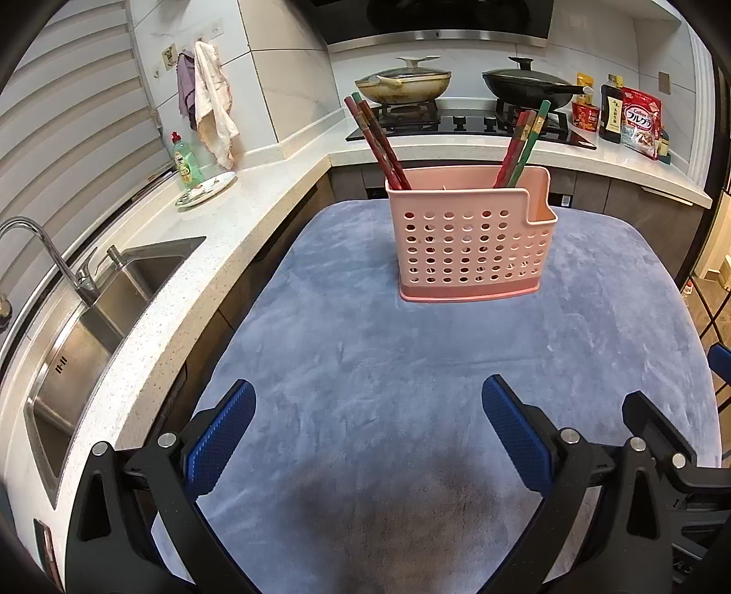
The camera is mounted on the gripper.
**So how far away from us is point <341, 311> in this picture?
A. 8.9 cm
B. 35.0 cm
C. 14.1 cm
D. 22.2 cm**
B

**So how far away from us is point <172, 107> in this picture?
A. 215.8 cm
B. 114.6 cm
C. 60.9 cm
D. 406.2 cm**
C

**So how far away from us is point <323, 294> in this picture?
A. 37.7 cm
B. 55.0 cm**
A

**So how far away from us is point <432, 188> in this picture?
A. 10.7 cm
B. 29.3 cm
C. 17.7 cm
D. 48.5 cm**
B

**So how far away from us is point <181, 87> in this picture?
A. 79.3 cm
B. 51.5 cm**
B

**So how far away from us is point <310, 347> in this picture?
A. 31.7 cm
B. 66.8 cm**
A

